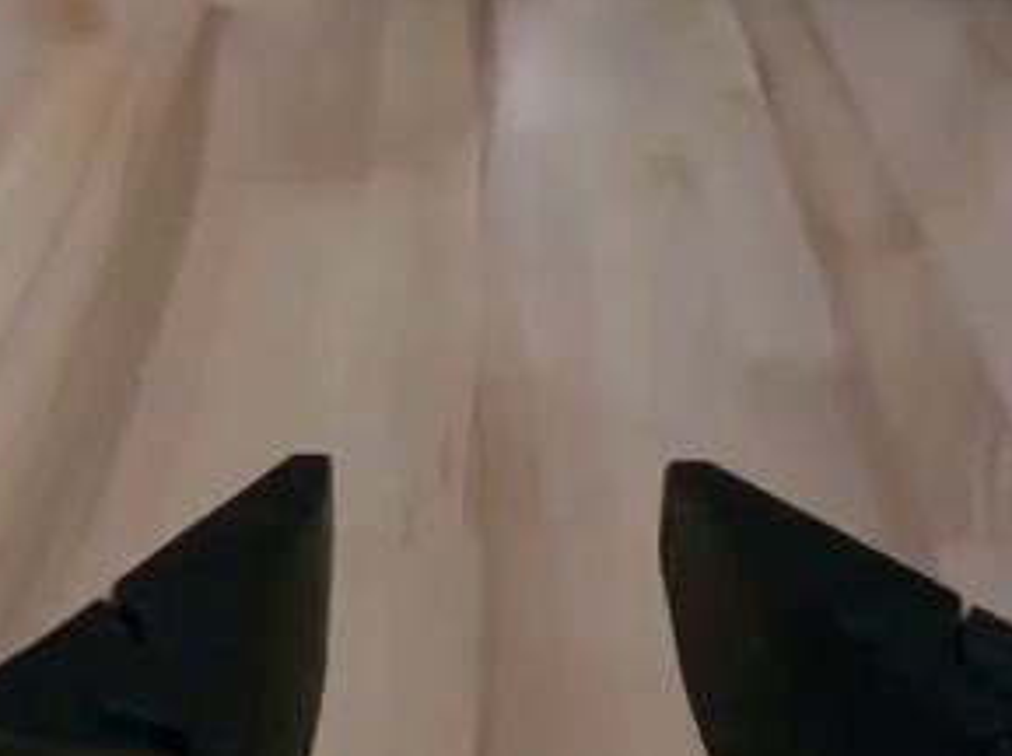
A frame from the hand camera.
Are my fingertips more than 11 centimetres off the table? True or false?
true

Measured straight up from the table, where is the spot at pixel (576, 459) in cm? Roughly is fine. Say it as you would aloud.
zero centimetres

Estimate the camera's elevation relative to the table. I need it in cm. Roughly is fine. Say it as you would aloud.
twenty-seven centimetres

